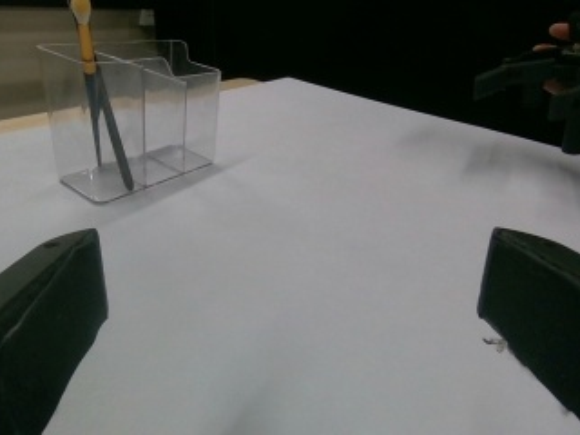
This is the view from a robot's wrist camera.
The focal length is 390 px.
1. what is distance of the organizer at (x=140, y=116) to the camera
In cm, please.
27.3
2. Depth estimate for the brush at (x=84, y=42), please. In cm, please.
21.6
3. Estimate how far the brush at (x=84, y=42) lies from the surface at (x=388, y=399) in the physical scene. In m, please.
0.249
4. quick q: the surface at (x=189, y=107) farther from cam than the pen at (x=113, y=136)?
Yes.
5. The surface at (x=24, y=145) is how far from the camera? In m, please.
0.341
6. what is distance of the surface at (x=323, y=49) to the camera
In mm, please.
1283
